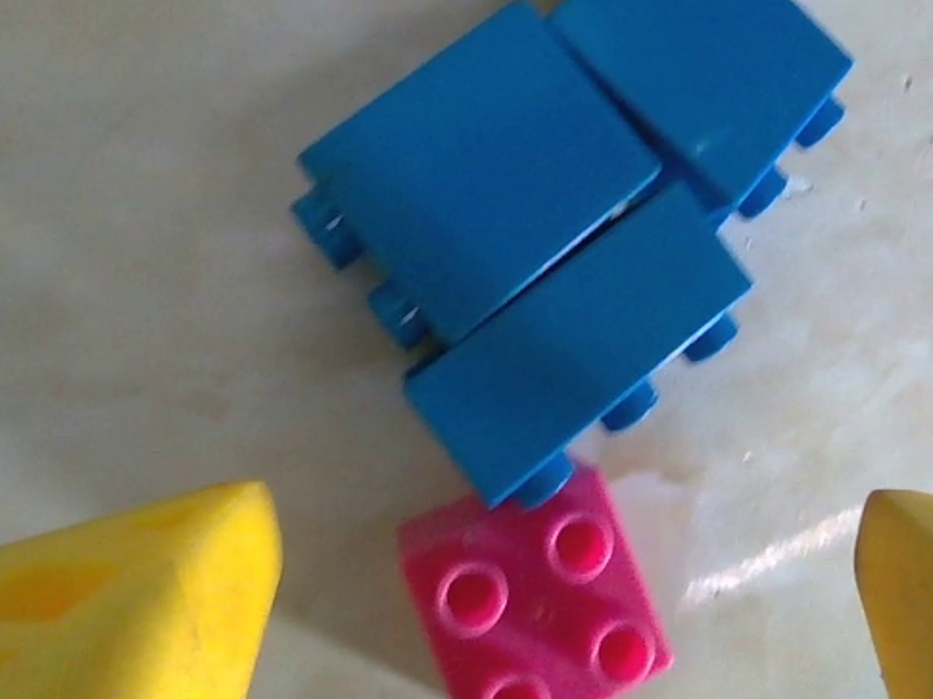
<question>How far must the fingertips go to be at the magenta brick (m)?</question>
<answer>The gap is 0.020 metres.</answer>
